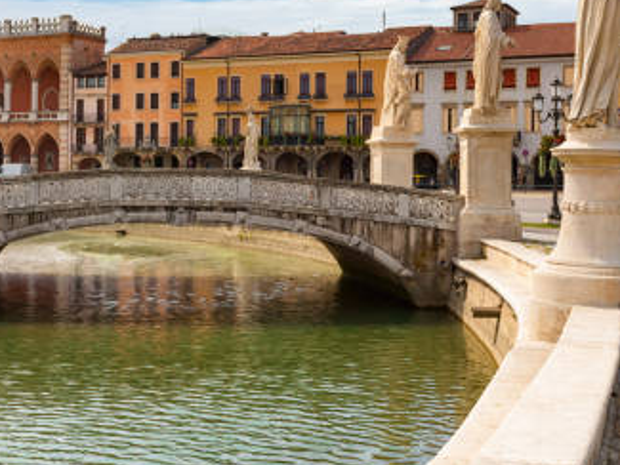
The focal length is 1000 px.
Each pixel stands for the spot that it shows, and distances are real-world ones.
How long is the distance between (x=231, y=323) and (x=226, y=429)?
681 centimetres

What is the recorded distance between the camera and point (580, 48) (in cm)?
957

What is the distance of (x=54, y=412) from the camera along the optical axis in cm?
1106

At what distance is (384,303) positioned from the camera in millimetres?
19260

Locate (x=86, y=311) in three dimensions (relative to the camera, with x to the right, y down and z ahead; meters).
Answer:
(-4.07, 1.45, 18.09)

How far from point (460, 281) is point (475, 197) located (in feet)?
4.89

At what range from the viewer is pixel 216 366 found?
1366cm

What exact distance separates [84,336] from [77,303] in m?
3.34

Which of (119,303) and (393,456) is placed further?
(119,303)

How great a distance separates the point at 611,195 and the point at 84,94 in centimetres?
6317

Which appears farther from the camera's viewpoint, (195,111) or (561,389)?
(195,111)

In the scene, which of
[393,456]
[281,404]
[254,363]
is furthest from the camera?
[254,363]

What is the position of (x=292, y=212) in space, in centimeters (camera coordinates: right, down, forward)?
(-32, -37, 1827)

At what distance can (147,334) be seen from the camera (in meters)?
16.0

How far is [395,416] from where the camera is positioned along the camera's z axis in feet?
36.0

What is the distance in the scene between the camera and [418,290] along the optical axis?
17.9m

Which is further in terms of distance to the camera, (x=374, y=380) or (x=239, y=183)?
(x=239, y=183)

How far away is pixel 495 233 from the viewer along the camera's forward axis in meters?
17.4

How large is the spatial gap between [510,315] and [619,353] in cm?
516

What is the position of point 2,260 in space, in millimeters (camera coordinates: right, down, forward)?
(-7971, 732, 25543)

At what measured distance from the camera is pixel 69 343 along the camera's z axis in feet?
49.6

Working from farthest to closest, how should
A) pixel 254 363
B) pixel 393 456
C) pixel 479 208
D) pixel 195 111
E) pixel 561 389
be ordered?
pixel 195 111, pixel 479 208, pixel 254 363, pixel 393 456, pixel 561 389

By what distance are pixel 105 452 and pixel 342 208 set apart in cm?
933
